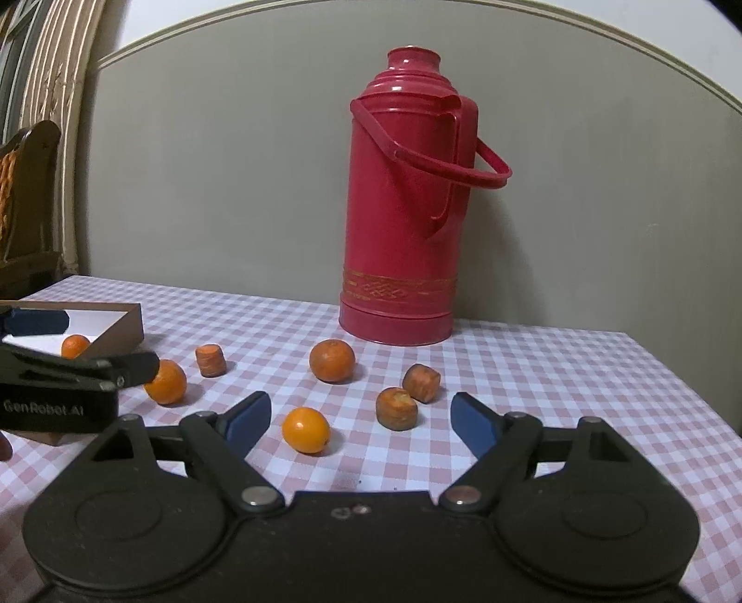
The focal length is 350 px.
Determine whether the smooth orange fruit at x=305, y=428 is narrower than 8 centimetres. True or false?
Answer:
True
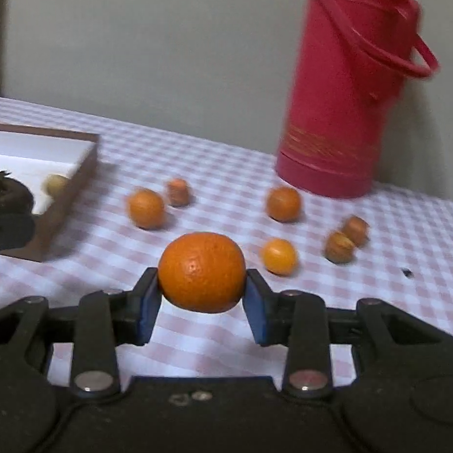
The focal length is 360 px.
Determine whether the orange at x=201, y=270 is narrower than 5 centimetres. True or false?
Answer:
True
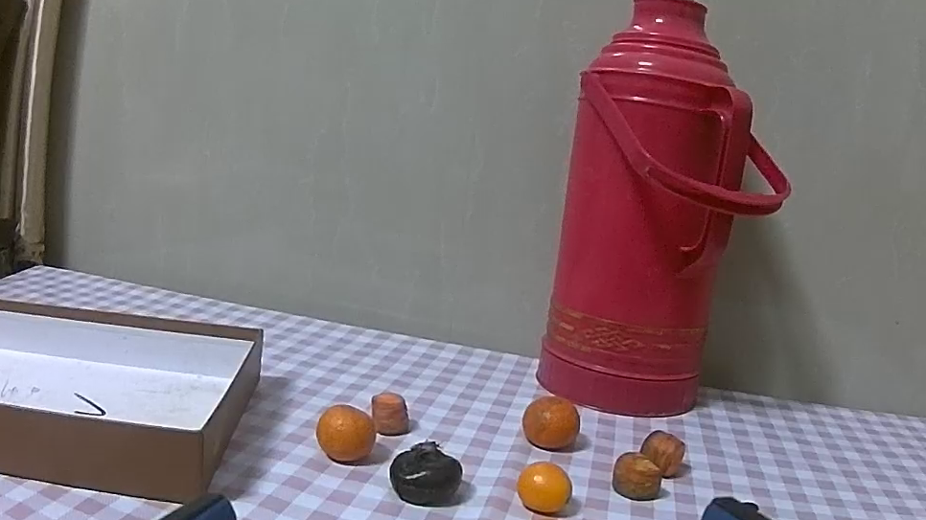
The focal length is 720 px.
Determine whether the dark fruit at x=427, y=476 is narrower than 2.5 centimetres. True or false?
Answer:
False
